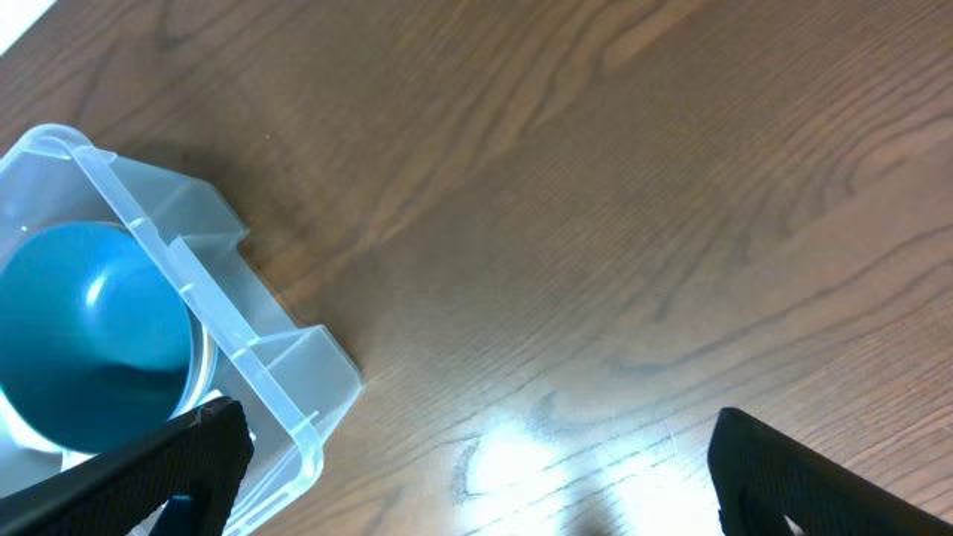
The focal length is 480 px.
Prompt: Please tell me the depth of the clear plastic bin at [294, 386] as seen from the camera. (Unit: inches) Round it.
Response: 12 inches

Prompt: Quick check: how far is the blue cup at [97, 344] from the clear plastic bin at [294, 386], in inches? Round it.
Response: 9 inches

